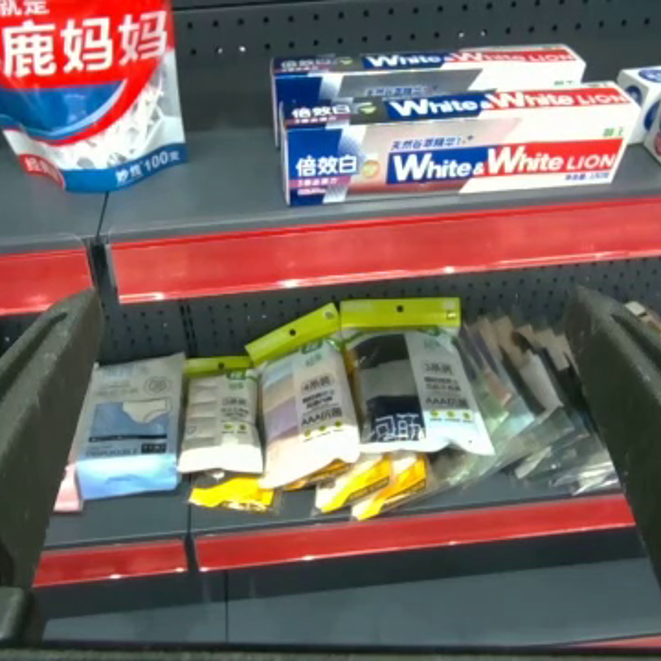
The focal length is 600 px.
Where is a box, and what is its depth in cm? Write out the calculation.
Pixel: (535, 138)
Opposite edges: (283, 156), (626, 130)
Apparent size = √((626 − 283)² + (156 − 130)²) = 344 px
Real size ≈ 22.0 cm
Distance from the camera = focal length × real size ÷ apparent size = 600 × 22.0 ÷ 344 = 38.4 cm
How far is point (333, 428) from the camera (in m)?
0.696
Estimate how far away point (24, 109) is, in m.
0.395
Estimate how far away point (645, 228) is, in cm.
40.4
